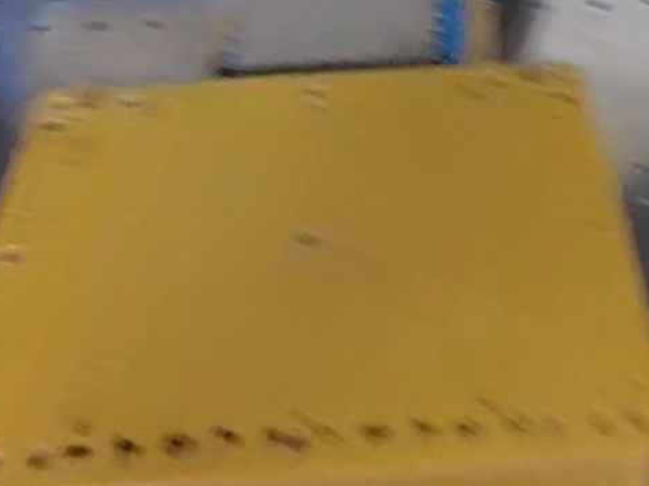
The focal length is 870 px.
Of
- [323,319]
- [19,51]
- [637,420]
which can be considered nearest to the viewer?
[637,420]

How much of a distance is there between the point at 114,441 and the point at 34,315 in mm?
48

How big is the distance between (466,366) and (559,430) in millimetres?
31

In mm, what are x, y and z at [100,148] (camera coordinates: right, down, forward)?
(-74, -33, 304)

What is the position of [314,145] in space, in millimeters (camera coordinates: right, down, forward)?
(-3, -34, 302)

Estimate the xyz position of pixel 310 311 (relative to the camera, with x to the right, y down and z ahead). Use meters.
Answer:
(-0.003, 0.019, 0.260)

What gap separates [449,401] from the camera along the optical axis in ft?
0.779

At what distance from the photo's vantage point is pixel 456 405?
0.236 metres

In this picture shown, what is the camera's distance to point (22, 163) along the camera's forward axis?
302 millimetres

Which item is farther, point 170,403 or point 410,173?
point 410,173

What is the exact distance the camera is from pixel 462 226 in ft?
0.916

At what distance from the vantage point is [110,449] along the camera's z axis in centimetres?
24.2

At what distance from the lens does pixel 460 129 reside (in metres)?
0.299

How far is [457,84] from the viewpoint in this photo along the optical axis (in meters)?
0.308

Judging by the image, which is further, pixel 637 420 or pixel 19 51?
pixel 19 51

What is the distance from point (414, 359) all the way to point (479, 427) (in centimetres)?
2.7

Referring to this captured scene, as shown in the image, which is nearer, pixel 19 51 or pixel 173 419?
pixel 173 419

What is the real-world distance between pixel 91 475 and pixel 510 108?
6.75 inches

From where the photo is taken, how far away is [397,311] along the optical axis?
0.258 meters

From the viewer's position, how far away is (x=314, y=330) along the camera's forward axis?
25.7cm

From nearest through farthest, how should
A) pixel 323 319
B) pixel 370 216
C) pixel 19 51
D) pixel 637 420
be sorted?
pixel 637 420
pixel 323 319
pixel 370 216
pixel 19 51

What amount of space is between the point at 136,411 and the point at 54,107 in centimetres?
12.6

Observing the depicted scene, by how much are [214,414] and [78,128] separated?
0.402 feet
